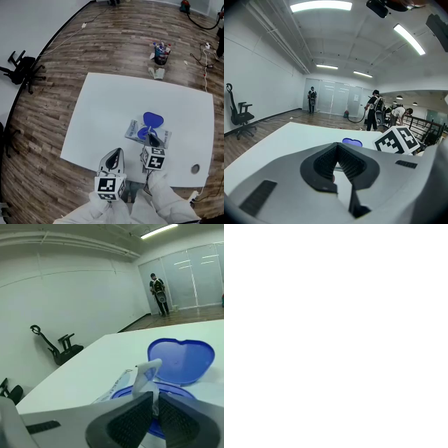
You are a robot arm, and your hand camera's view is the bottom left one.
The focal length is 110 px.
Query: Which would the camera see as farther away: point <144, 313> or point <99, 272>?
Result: Point <144, 313>
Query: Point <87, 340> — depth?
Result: About 9.2 ft
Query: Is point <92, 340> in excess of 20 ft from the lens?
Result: No
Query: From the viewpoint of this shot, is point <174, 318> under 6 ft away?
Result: No
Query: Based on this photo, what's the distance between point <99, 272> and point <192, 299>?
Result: About 11.2 ft
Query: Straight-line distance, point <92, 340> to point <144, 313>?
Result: About 9.1 ft
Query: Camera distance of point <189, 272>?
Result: About 9.4 ft
